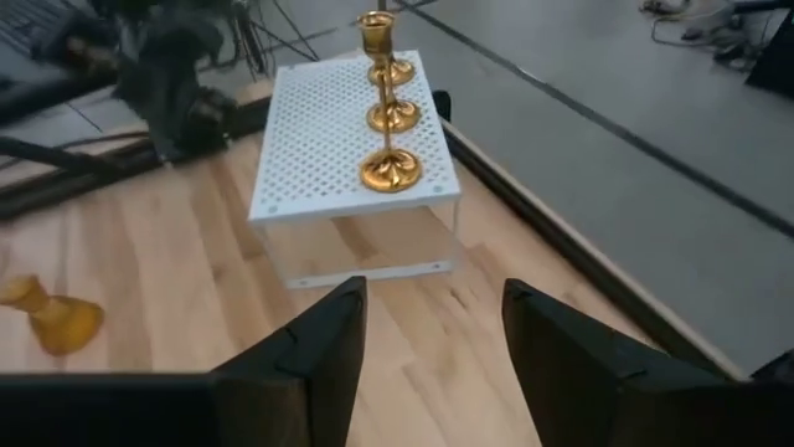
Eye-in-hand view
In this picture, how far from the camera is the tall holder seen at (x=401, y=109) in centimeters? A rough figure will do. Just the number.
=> 49
